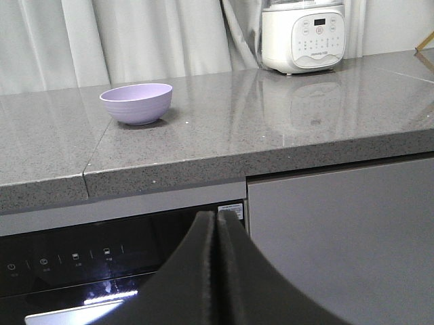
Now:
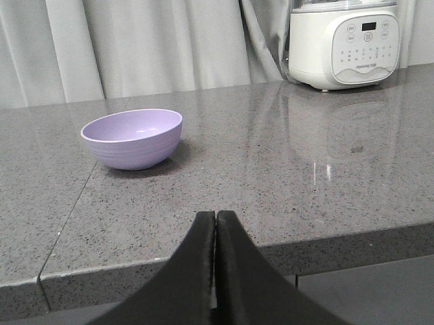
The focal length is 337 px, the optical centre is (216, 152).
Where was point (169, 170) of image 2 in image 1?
[162, 124]
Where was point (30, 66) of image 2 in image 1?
[49, 56]
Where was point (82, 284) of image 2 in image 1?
[109, 178]
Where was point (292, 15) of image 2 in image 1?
[263, 13]
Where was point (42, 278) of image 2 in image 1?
[85, 174]
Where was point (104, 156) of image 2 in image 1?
[117, 112]
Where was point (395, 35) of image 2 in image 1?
[341, 29]
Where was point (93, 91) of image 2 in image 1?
[101, 77]
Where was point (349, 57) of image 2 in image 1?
[305, 46]
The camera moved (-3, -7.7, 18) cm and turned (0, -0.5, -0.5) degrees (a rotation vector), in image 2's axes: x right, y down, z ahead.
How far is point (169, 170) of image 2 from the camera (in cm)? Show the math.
Match in image 1: (162, 124)
Lens distortion: small
Without the rotation = (162, 124) rotated by (0, 0.5, 0.5) degrees = (165, 124)
Disparity in y = 124 − 170 = -46 px
Pixels from centre = 124 − 152 = -28 px
Depth = (focal length × move down − pixels from centre × move ahead) / disparity = (337 × (-7.7) − (-28) × 18) / (-46) = (-2594.9 − (-504)) / (-46) = -2090.9 / (-46) = 45.5 cm
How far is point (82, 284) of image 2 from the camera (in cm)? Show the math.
Match in image 1: (109, 178)
Lens distortion: small
Without the rotation = (109, 178) rotated by (0, 0.5, 0.5) degrees = (112, 177)
Disparity in y = 177 − 284 = -107 px
Pixels from centre = 177 − 152 = 25 px
Depth = (focal length × move down − pixels from centre × move ahead) / disparity = (337 × (-7.7) − 25 × 18) / (-107) = (-2594.9 − 450) / (-107) = -3044.9 / (-107) = 28.5 cm
